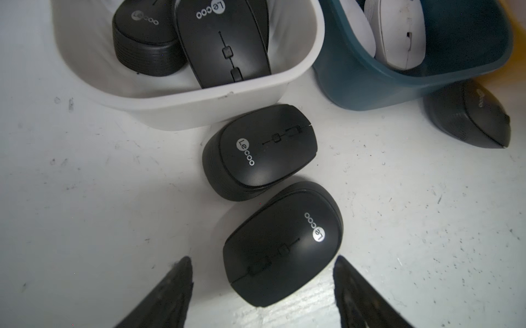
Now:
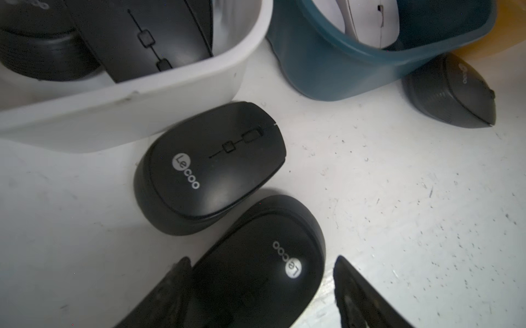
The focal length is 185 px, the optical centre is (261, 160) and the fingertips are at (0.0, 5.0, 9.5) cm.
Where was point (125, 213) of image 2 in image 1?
[191, 179]
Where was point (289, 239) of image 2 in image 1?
[317, 213]
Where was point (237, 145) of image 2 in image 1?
[282, 137]
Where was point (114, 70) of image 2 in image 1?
[200, 74]
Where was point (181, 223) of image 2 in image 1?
[237, 190]
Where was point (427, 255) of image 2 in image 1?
[430, 251]
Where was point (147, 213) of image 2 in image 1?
[211, 180]
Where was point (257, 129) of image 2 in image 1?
[296, 127]
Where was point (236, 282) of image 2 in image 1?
[275, 238]
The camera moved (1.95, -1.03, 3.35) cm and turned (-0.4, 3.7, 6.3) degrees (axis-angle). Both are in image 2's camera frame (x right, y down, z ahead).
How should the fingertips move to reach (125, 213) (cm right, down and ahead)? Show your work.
Same point in image 1: (191, 179)
Lens distortion: small
With the camera's turn undone = (191, 179) rotated by (0.4, -3.7, -6.3) degrees = (180, 187)
Disparity in x = 180 − 125 = 55 px
Pixels from centre = 180 − 261 = -81 px
Depth = (focal length × move right − pixels from centre × move ahead) / disparity = (185 × 1.95 − (-81) × 3.35) / 55 = (360.75 − (-271.35)) / 55 = 632.1 / 55 = 11.5 cm
Right of the camera ≈ -8.5 cm
Down from the camera ≈ 3.1 cm
From the fingertips = (right, down, depth) − fingertips = (-8.5, 3.1, 11.5) − (0.0, 5.0, 9.5) = (-8.5, -1.9, 2.0) cm
Between the fingers? no
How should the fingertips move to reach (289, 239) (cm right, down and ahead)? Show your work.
Same point in image 1: (317, 213)
Lens distortion: small
With the camera's turn undone = (317, 213) rotated by (0.4, -3.7, -6.3) degrees = (309, 205)
Disparity in y = 205 − 239 = -34 px
Pixels from centre = 205 − 160 = 45 px
Depth = (focal length × move down − pixels from centre × move ahead) / disparity = (185 × (-1.03) − 45 × 3.35) / (-34) = (-190.55 − 150.75) / (-34) = -341.3 / (-34) = 10.0 cm
Right of the camera ≈ 1.5 cm
Down from the camera ≈ 4.1 cm
From the fingertips = (right, down, depth) − fingertips = (1.5, 4.1, 10.0) − (0.0, 5.0, 9.5) = (1.5, -0.9, 0.5) cm
Between the fingers? maybe
